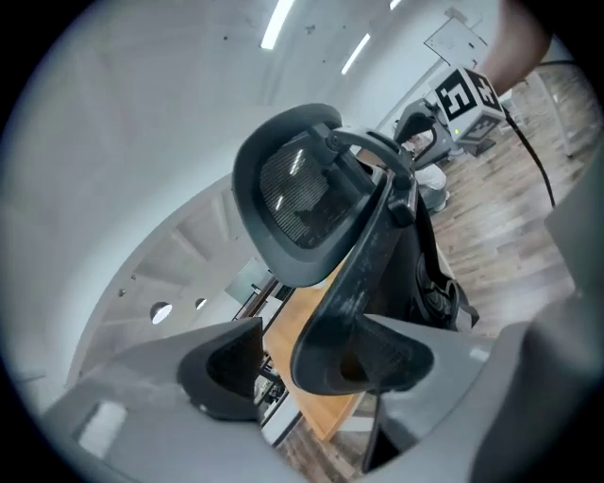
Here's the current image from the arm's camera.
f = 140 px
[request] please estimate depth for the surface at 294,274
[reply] 156 millimetres
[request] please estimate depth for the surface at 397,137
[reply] 205 millimetres
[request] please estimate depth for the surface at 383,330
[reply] 76 millimetres
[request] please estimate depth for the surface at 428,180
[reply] 1300 millimetres
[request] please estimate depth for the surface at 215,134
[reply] 1420 millimetres
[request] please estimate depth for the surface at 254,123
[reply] 1785 millimetres
